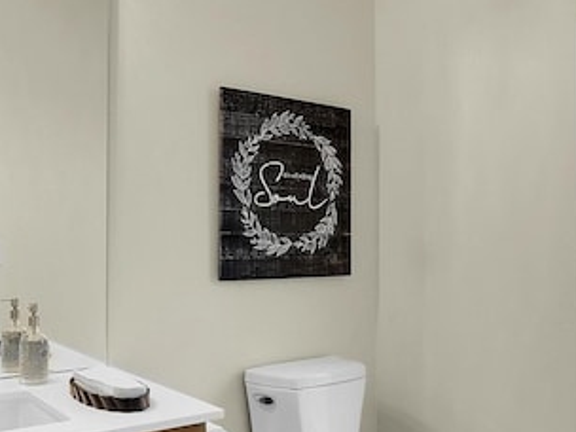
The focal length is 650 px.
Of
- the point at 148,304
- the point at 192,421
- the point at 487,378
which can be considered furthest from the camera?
the point at 487,378

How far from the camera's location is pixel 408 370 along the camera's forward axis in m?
2.56

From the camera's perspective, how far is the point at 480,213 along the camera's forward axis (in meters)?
2.36

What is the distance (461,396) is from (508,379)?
20cm

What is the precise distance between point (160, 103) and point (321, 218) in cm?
78

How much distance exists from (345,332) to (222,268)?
660 mm

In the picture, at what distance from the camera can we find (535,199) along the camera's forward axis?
2216 millimetres

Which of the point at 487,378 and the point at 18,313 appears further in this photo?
the point at 487,378

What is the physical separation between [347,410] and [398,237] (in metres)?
0.72

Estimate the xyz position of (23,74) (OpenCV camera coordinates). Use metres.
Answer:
(-0.72, -0.38, 1.72)

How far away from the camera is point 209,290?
2120 millimetres

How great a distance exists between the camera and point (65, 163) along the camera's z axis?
69.9 inches

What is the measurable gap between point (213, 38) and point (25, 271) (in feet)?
3.20

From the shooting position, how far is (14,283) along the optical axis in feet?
5.49

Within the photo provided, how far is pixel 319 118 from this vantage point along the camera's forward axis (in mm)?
2449

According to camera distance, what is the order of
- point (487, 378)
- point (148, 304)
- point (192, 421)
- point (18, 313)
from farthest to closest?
point (487, 378), point (148, 304), point (18, 313), point (192, 421)

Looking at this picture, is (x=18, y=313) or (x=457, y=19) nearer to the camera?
(x=18, y=313)

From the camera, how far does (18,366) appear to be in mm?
1619

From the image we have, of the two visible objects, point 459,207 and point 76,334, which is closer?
point 76,334

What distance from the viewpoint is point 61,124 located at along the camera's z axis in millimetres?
1781

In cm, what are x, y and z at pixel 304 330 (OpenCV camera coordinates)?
(5, 42, 240)

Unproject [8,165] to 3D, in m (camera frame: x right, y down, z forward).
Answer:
(-0.75, -0.13, 1.68)

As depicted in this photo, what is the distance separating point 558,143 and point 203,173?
43.9 inches
